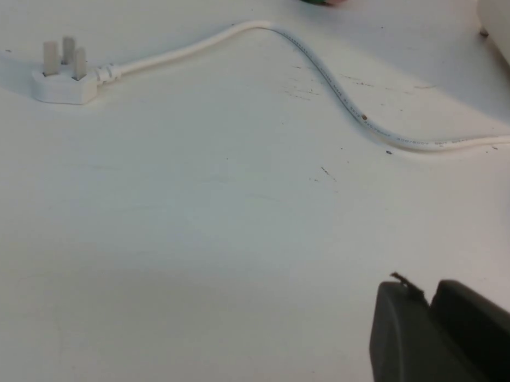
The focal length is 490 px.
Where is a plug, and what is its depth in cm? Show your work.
Pixel: (66, 82)
Opposite edges: (52, 102), (85, 54)
Apparent span = √((85 − 52)² + (102 − 54)²) = 58 px
True span ≈ 3.4 cm
Depth = focal length × true span ÷ apparent span = 490 × 3.4 ÷ 58 = 28.7 cm
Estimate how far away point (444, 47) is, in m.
0.50
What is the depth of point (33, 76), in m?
0.27
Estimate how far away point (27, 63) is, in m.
0.29
